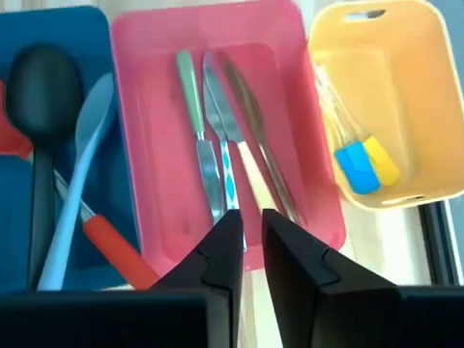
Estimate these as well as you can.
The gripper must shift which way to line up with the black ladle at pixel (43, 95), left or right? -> Left.
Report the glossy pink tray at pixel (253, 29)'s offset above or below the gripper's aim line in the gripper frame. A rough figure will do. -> Up: 81 mm.
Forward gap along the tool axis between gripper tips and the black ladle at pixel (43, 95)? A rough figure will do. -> 219 mm.
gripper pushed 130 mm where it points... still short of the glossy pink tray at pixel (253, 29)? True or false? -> True.
